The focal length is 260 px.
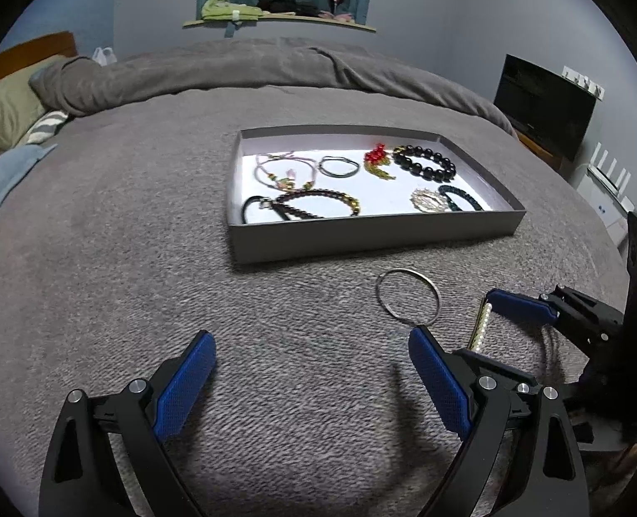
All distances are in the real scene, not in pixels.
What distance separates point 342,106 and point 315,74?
0.748 ft

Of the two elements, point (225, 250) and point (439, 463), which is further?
point (225, 250)

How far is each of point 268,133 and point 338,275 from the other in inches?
8.34

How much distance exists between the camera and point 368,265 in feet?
0.600

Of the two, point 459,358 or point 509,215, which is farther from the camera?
point 509,215

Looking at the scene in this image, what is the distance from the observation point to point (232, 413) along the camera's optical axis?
10.3cm

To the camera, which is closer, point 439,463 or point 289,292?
point 439,463

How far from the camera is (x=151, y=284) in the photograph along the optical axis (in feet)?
0.501

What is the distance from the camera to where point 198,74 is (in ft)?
1.725

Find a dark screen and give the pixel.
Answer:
(541, 103)

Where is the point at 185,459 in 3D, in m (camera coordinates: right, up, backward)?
(-0.062, -0.095, -0.080)

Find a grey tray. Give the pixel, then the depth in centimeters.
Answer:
(371, 236), 17.8 centimeters

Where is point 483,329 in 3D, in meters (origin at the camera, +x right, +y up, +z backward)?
(0.111, -0.047, -0.141)

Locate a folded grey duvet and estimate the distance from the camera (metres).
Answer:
(246,70), 0.553 metres

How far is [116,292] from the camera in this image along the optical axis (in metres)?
0.143

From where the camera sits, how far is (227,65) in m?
0.537

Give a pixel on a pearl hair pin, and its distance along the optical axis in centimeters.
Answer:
[482,326], 14.4 centimeters

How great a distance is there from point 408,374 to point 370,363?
2.3cm

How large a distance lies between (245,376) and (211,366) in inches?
0.78

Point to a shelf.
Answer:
(280, 18)

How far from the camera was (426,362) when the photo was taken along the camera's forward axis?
9.3cm

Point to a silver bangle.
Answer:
(407, 295)

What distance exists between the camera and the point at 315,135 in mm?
299
